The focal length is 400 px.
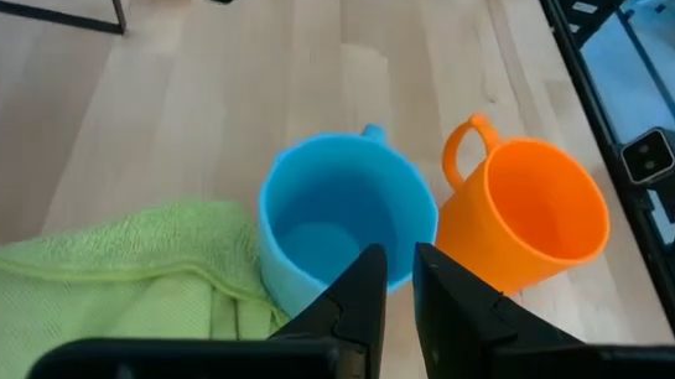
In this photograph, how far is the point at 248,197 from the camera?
0.952 ft

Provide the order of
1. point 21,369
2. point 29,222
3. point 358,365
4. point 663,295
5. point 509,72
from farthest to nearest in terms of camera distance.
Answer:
point 509,72
point 663,295
point 29,222
point 21,369
point 358,365

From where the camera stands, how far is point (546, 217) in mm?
276

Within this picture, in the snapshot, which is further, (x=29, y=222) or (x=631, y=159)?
(x=631, y=159)

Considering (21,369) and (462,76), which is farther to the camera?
(462,76)

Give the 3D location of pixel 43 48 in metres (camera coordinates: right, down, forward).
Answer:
(-0.220, -0.106, 0.313)

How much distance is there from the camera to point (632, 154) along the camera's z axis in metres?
0.38

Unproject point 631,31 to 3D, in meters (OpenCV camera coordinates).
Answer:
(1.717, -0.926, 2.220)

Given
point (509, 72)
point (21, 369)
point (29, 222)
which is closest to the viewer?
point (21, 369)

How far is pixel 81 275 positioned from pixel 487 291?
23.6 centimetres

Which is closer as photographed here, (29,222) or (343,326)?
(343,326)

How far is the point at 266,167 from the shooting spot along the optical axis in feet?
1.00

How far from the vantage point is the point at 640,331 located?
0.31 metres

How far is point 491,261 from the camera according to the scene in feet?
0.79

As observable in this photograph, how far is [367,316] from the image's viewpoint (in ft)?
0.21

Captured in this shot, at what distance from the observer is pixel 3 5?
323mm

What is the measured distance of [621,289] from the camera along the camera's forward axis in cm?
32.3

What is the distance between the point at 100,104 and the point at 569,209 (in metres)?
0.34

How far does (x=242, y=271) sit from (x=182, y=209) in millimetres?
51

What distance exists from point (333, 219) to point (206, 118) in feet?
0.42

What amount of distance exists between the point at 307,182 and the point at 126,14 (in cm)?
24.2

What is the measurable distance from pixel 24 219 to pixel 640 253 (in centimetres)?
48.4

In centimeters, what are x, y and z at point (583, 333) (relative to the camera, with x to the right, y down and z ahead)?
(19.0, 11.1, 29.4)
